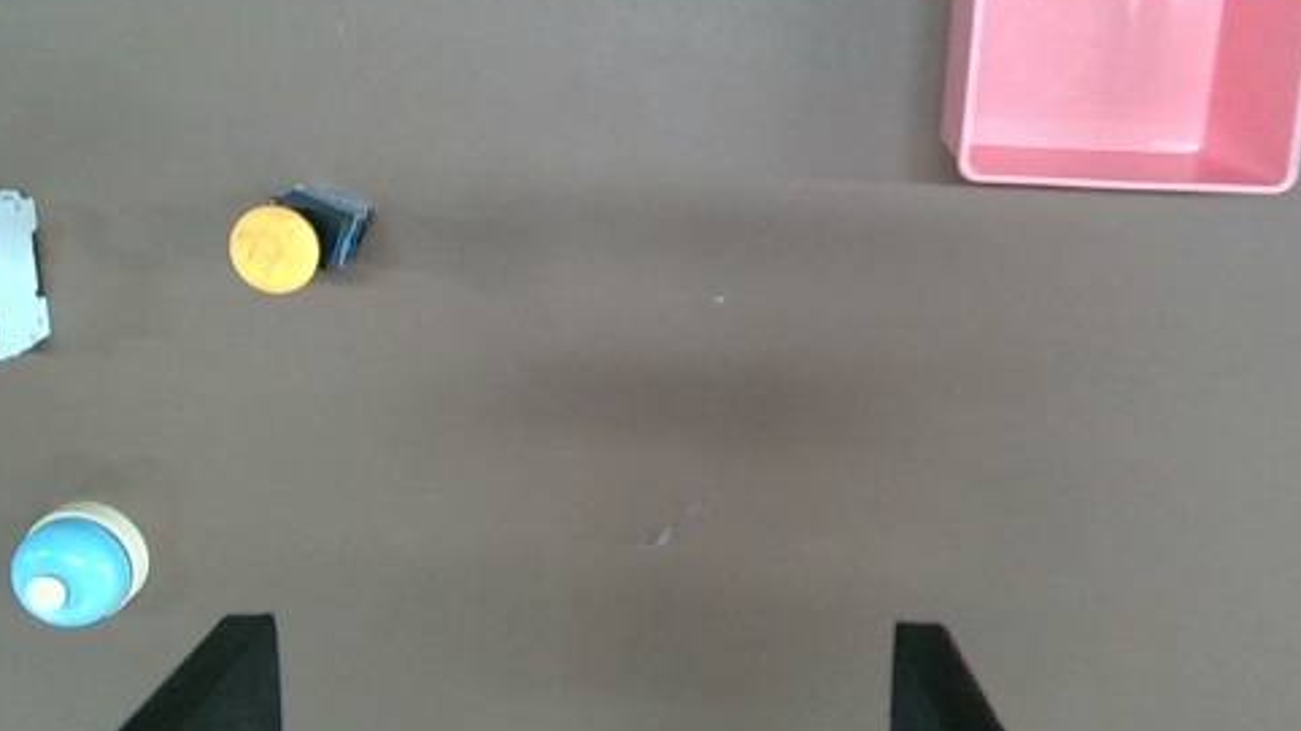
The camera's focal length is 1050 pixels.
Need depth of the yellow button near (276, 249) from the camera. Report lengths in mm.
455 millimeters.
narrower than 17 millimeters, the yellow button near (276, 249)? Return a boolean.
False
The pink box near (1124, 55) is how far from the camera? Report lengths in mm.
502 millimeters.
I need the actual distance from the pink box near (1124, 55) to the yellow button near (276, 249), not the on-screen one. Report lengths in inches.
16.0 inches.
